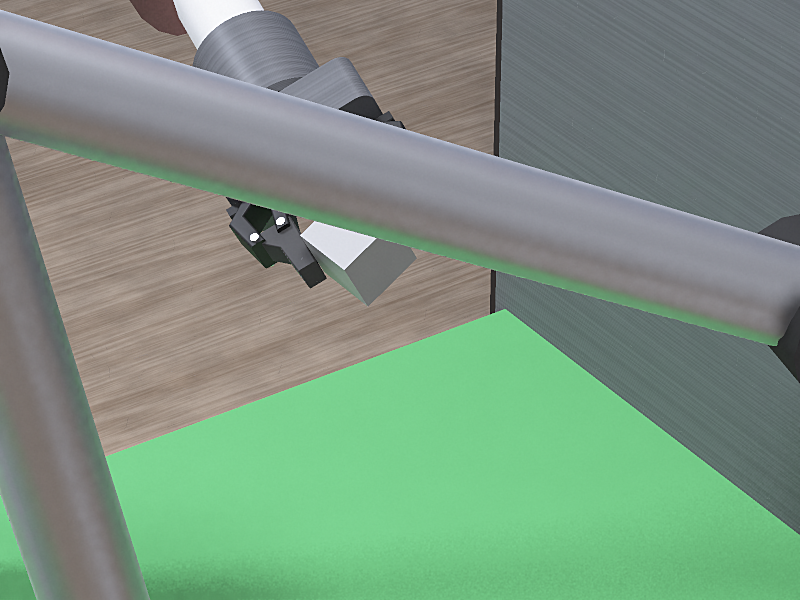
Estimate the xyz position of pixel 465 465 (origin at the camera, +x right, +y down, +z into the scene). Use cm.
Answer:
(4.3, 10.8, 180.7)

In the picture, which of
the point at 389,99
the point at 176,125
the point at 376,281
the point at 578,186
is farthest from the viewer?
the point at 389,99

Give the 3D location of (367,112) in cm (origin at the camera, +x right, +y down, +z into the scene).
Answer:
(-1.6, -9.2, 137.1)

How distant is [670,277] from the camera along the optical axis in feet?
4.077

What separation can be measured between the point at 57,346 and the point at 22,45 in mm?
143

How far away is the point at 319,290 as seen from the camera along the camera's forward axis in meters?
3.494

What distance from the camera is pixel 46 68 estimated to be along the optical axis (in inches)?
43.33

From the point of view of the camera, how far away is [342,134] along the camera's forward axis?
1165 millimetres

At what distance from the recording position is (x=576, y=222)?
121.7 centimetres

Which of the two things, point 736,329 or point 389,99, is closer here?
point 736,329

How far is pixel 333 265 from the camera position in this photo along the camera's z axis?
1330 millimetres

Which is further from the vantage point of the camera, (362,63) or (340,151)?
(362,63)

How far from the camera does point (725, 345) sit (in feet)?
5.743

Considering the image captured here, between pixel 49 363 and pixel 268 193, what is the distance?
0.118 metres

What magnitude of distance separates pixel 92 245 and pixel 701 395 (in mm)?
1893

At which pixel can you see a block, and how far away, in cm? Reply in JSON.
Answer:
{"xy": [357, 259], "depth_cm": 132.0}

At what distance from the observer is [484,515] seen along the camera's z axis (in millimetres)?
1762

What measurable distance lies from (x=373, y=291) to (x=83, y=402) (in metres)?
0.192
